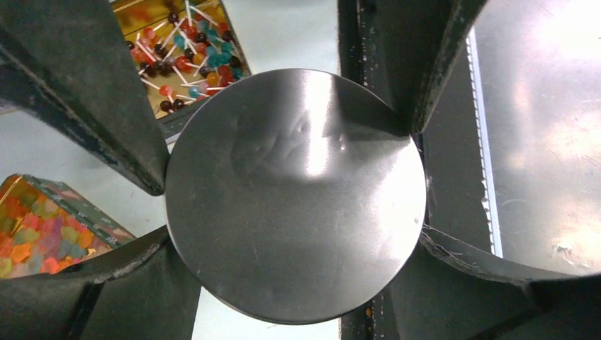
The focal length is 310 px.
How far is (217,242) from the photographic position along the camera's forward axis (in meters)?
0.089

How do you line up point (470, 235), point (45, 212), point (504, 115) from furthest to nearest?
point (45, 212), point (504, 115), point (470, 235)

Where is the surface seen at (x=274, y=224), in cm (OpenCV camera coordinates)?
(-0.8, 1.6, 9.1)

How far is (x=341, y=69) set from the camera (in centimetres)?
37.0

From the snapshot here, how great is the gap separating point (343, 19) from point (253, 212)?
0.363 metres

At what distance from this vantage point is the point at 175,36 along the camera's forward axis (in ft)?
1.248

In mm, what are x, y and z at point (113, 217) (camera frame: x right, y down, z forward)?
(-222, 54, 355)

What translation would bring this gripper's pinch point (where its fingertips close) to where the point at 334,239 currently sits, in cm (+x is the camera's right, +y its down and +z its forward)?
(1.2, 0.3, -5.9)

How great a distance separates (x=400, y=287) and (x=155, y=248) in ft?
0.276

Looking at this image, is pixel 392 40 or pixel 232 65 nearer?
pixel 392 40

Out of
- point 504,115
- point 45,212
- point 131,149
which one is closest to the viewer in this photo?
point 131,149

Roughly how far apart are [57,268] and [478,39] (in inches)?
21.38

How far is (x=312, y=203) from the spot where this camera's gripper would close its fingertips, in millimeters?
57

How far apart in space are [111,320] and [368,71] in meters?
0.349

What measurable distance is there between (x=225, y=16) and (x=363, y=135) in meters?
0.323

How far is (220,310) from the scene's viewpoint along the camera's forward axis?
1.051ft

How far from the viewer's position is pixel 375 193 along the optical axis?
0.094 meters

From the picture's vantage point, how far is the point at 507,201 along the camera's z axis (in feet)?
1.010

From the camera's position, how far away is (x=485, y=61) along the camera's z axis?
342mm

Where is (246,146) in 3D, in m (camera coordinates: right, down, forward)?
(-0.018, -0.008, 0.098)

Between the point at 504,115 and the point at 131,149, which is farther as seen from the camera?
the point at 504,115

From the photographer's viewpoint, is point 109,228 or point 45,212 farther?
point 45,212

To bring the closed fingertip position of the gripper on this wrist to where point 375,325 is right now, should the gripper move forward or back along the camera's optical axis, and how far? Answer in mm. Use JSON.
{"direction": "forward", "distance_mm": 150}

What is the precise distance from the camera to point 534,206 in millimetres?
304

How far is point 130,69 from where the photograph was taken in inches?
3.41

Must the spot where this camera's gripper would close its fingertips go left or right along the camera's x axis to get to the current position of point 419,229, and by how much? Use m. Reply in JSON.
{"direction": "right", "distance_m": 0.038}

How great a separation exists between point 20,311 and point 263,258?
5.3cm
